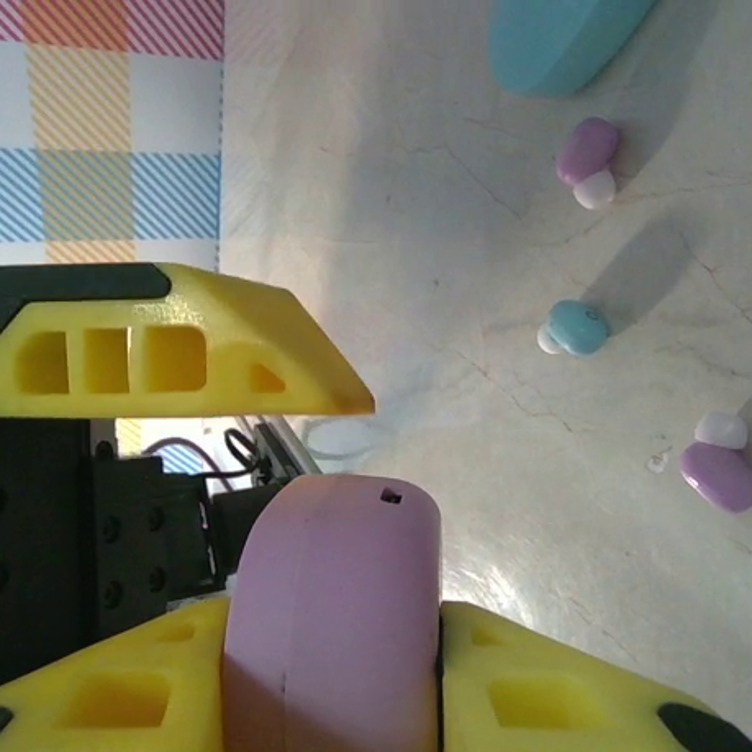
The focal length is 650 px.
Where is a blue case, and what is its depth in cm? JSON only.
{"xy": [561, 31], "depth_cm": 18.7}
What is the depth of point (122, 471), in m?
0.16
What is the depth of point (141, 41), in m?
0.58
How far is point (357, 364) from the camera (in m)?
0.39
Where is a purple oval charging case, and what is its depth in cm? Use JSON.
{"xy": [335, 639], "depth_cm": 7.3}
